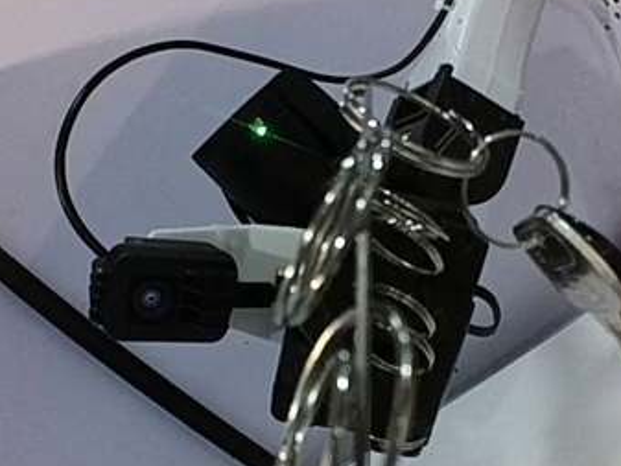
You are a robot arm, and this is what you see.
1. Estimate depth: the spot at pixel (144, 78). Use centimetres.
72.0cm
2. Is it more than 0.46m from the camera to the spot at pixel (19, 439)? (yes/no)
yes
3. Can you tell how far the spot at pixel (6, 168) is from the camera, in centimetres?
80.8cm
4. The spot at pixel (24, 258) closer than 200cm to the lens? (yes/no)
yes
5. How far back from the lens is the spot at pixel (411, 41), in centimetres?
65.0cm
